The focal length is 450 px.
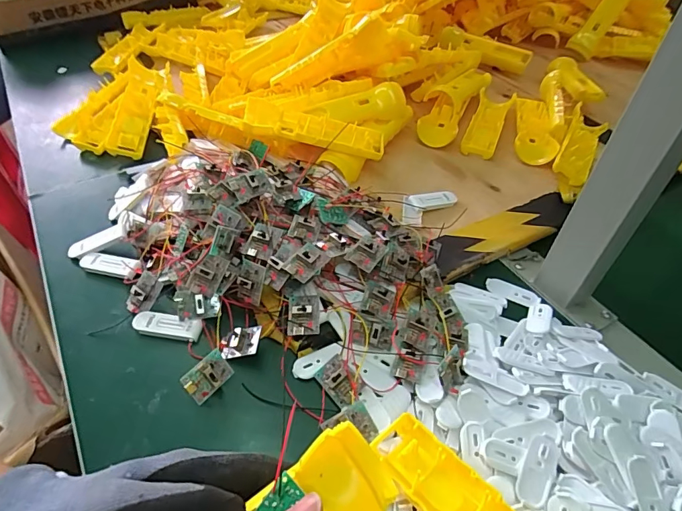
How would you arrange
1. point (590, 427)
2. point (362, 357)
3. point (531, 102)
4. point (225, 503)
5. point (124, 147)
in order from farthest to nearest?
1. point (531, 102)
2. point (124, 147)
3. point (362, 357)
4. point (590, 427)
5. point (225, 503)

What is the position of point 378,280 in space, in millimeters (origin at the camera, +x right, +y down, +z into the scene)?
(33, 22, 391)

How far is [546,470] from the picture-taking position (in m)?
0.290

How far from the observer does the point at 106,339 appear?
1.245 ft

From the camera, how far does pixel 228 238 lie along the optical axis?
15.47 inches

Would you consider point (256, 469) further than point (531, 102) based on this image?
No

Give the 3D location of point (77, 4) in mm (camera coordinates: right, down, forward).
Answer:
(-463, -441, 786)

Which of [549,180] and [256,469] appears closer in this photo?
[256,469]

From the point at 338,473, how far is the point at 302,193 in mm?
261

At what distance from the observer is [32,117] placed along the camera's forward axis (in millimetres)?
630

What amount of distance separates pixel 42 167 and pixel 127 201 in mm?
170

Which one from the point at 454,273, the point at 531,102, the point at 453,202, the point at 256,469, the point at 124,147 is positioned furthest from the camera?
the point at 531,102

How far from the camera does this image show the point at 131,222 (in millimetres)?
447

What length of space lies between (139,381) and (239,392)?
79 mm

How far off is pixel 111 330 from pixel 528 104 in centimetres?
59.2

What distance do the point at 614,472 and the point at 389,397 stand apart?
0.495 feet

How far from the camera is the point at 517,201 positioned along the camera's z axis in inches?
19.63

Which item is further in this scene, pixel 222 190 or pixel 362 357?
pixel 222 190

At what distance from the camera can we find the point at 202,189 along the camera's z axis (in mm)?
428

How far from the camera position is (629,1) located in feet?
2.457

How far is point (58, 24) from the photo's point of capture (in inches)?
30.57

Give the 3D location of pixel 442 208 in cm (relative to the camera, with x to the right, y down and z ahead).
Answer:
(11.1, -5.2, 48.8)

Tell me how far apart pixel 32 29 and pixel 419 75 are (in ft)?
2.166
